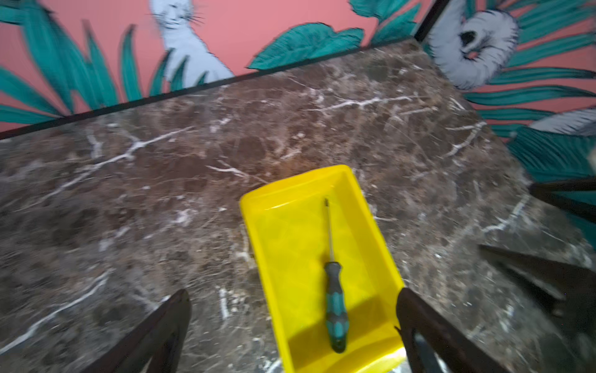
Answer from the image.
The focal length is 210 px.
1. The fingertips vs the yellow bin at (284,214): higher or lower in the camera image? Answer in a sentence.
In the camera image, the fingertips appear lower than the yellow bin at (284,214).
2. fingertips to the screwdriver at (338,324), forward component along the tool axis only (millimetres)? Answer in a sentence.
The remaining forward travel before the fingers are even with the screwdriver at (338,324) is 110 millimetres.
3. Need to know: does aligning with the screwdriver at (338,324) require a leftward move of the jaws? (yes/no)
No
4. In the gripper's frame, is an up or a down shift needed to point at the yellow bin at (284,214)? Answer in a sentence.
To aim directly at the yellow bin at (284,214), the end effector must shift, in its own frame, down.
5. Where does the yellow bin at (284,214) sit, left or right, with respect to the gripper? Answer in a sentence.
With the gripper as reference, the yellow bin at (284,214) sits to the left.
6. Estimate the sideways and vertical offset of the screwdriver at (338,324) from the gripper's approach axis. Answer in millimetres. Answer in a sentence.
The alignment correction needed for the screwdriver at (338,324) in the gripper frame is 60 millimetres to the right and 203 millimetres down.
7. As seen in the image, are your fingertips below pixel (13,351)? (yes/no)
No.
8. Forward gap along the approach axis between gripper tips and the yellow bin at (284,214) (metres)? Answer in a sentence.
The forward distance from the fingertips along the tool axis to the yellow bin at (284,214) is 0.234 metres.
